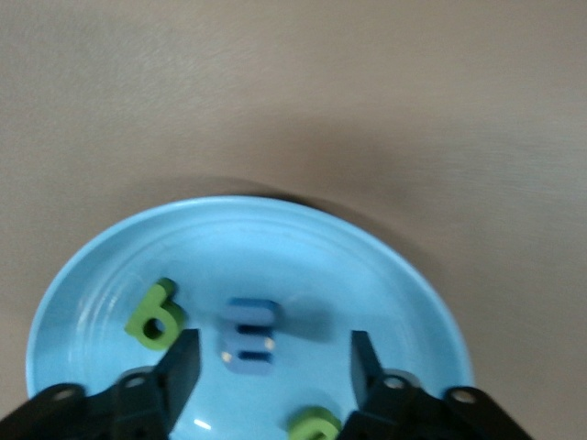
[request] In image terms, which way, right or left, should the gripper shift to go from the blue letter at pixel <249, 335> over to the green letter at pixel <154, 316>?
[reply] left
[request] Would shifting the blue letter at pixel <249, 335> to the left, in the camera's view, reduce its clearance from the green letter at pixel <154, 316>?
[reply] yes
